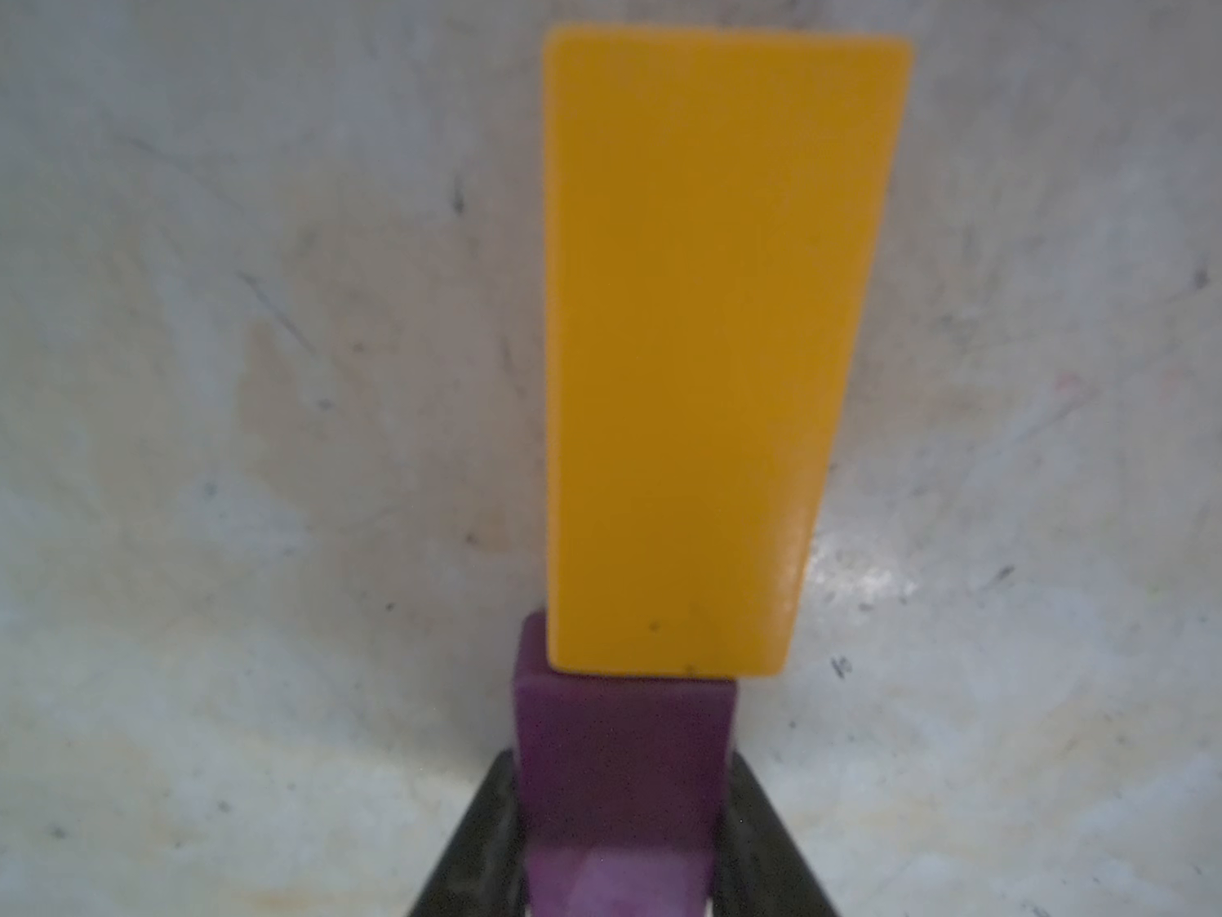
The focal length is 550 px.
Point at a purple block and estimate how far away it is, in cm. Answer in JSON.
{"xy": [624, 745], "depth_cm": 7.0}
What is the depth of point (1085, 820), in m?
0.09
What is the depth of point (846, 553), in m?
0.07
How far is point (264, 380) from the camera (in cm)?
6.5
